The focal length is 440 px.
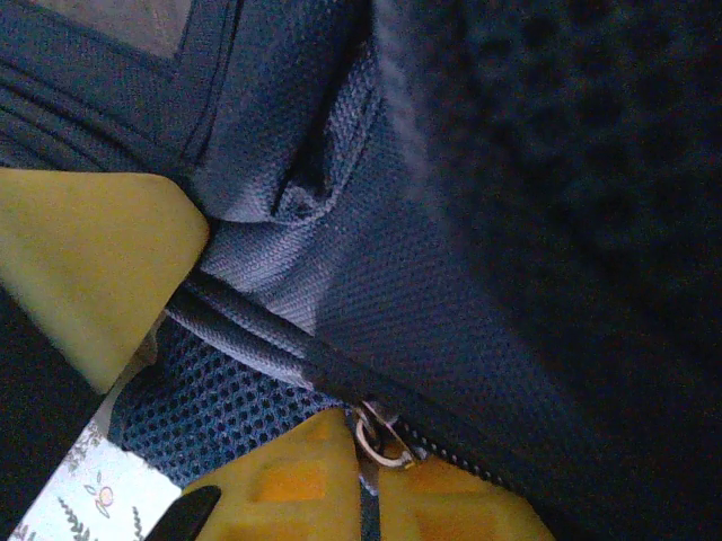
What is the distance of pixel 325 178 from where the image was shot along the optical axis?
0.074 metres

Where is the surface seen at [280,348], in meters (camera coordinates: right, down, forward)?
(-0.016, 0.015, 0.082)

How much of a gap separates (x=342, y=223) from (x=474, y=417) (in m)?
0.036

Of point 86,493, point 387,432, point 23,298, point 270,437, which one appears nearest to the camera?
point 23,298

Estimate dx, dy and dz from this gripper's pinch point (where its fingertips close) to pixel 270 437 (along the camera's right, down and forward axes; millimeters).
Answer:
(-22, 2, 6)

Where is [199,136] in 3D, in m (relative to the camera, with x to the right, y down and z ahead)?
(-0.033, -0.027, 0.088)

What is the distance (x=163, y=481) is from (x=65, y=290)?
5.47 inches

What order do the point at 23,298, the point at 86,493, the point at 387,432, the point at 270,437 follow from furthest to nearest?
the point at 86,493
the point at 270,437
the point at 387,432
the point at 23,298

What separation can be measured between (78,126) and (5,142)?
0.091ft

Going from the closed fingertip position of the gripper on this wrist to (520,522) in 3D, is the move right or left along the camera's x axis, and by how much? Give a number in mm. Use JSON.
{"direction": "right", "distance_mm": 18}

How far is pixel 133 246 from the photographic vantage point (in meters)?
0.070

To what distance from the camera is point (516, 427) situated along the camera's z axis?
0.060 meters

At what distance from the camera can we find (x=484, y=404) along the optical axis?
6.2 cm

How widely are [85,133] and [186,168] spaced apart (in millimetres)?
34

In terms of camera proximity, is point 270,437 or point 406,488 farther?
point 270,437

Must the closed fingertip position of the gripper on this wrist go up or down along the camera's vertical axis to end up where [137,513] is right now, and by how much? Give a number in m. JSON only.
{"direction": "down", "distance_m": 0.059}

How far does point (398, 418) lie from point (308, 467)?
0.054 feet

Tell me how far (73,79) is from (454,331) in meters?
0.109

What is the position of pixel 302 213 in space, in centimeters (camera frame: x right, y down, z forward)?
(-1.0, -1.0, 7.5)

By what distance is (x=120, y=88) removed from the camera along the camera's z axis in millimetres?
100

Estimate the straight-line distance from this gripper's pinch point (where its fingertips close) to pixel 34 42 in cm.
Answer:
12.8

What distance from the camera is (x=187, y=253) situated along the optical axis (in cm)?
8.0

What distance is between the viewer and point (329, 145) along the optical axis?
73mm

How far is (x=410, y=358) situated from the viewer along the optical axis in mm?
67

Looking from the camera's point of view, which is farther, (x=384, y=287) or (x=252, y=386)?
(x=252, y=386)

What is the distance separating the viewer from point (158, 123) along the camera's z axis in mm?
95

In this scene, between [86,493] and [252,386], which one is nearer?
[252,386]
